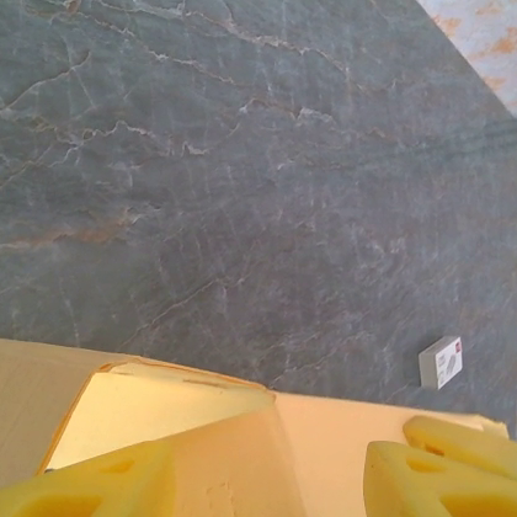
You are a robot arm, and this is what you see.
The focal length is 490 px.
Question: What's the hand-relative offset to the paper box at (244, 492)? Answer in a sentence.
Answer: That's 0.5 cm to the left, 1.3 cm down and 0.4 cm forward.

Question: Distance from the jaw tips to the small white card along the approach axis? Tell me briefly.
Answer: About 27.3 cm.

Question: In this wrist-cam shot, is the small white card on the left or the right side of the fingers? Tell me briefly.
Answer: Right, judging by the image.

